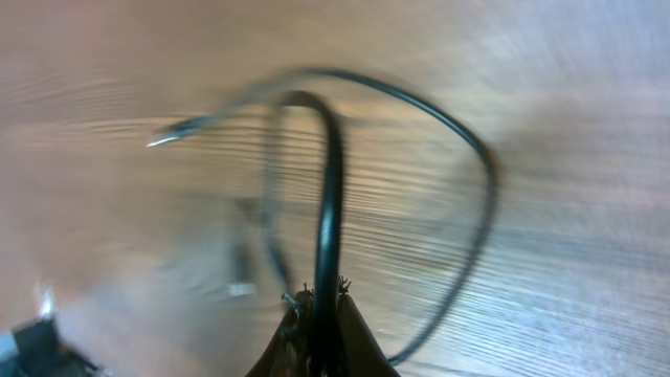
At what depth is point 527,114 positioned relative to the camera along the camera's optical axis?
169 millimetres

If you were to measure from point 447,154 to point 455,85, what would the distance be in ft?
0.125

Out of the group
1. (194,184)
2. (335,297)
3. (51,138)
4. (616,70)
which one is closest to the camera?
(335,297)

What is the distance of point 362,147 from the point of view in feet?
0.730

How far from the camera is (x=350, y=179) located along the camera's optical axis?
9.23 inches

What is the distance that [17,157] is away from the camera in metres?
0.586

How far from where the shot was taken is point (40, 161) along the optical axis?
0.534 m

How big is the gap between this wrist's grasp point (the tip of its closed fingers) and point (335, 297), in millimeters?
11

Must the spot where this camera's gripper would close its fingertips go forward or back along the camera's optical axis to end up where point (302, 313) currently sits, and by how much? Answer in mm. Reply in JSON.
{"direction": "back", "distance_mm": 17}

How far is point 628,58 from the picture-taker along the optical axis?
145mm

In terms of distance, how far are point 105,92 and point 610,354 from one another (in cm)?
49.1

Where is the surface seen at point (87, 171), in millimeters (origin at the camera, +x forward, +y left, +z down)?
(451, 328, -21)

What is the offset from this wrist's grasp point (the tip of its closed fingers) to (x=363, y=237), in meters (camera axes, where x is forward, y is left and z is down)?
(0.143, -0.022, 0.000)

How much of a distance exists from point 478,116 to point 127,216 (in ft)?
1.358

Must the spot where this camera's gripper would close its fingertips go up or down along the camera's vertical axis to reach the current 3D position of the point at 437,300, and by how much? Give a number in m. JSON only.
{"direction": "down", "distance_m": 0.038}

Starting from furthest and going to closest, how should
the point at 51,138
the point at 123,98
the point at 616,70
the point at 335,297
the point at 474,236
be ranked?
the point at 51,138 → the point at 123,98 → the point at 474,236 → the point at 616,70 → the point at 335,297

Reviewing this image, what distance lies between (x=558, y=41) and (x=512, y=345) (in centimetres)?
16.7

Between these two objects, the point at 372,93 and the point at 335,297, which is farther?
the point at 372,93

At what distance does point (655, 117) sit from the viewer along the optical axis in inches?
5.68

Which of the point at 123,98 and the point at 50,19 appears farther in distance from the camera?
the point at 50,19

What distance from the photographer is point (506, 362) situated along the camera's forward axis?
203 millimetres

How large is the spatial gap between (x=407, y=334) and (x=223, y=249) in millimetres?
187

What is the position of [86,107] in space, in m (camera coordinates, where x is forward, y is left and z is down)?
(0.414, 0.303, -0.098)

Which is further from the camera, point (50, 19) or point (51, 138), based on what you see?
point (51, 138)

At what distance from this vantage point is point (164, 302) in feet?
1.360

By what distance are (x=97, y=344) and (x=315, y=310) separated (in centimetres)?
67.9

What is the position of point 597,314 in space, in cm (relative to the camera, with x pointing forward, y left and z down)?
(17.2, -13.6, 6.6)
